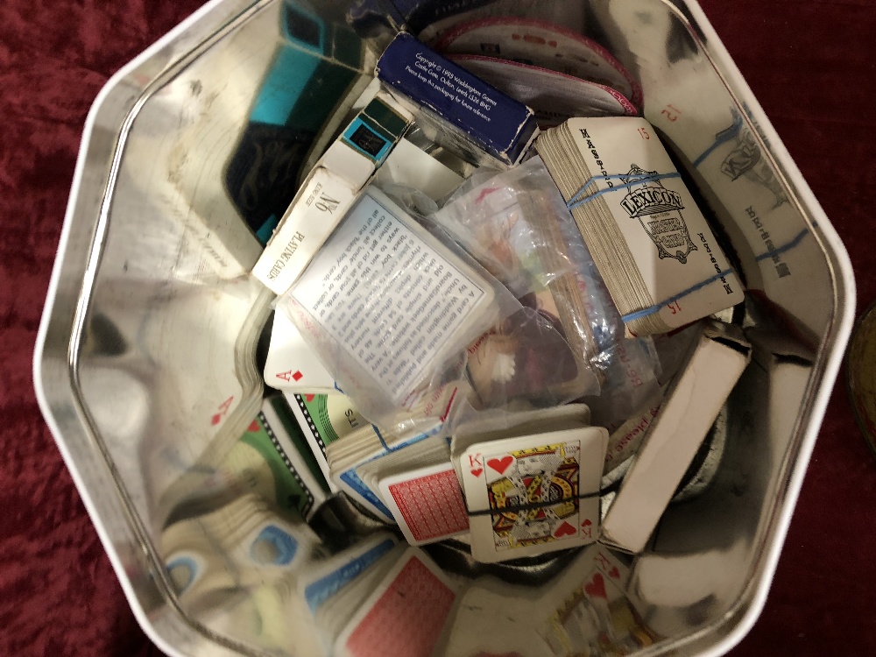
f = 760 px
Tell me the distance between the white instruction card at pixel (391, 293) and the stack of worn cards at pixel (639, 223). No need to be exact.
11 cm

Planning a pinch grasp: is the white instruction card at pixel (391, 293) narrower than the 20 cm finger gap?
yes

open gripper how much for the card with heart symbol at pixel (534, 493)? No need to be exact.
7 cm

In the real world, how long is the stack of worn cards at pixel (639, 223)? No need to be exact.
10 cm

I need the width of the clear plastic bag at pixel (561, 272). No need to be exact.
9 cm

